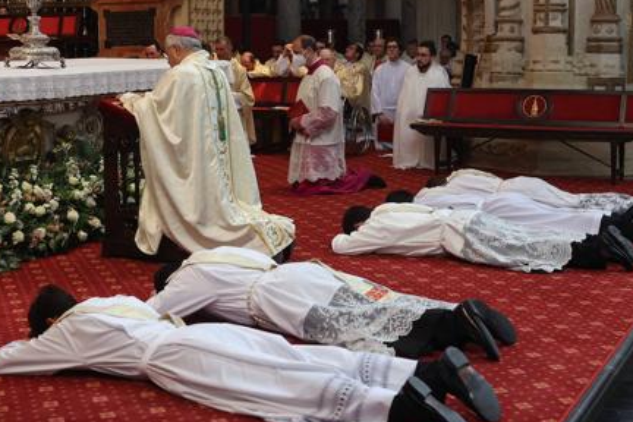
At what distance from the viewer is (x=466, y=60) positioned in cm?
1264

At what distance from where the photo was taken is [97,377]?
470 cm

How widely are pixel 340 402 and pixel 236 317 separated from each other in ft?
3.87

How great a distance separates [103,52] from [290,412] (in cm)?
1225

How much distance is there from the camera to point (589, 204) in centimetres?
789

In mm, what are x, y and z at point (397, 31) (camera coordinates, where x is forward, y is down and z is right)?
(23689, -3579, 1620)

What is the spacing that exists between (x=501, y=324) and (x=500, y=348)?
161 millimetres

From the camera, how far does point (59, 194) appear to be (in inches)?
293

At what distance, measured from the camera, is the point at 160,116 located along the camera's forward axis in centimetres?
687

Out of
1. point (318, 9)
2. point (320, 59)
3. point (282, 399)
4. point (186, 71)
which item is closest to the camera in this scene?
point (282, 399)

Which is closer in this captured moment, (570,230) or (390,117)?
(570,230)

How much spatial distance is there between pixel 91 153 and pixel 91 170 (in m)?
0.17

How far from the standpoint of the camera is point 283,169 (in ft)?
40.0

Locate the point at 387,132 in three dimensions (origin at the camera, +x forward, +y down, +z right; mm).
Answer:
(14319, -944, 855)

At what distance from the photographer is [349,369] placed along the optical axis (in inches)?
167

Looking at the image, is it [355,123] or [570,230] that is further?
[355,123]

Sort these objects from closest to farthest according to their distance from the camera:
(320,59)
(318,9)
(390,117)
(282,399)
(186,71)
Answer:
(282,399) → (186,71) → (320,59) → (390,117) → (318,9)

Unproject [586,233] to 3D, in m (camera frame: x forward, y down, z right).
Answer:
(7.13, 0.13, 1.61)

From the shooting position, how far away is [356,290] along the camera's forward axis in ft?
16.8

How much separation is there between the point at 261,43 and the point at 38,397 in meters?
18.4

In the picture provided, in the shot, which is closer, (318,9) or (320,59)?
(320,59)

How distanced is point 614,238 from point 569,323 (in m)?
1.26

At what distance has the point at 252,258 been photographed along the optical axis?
17.0ft
